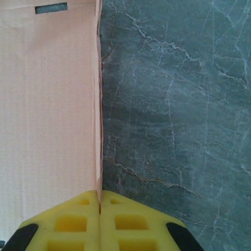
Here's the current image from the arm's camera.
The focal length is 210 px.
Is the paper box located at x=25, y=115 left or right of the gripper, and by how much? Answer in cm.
4.6 left
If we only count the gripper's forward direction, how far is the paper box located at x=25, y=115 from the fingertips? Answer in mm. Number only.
44
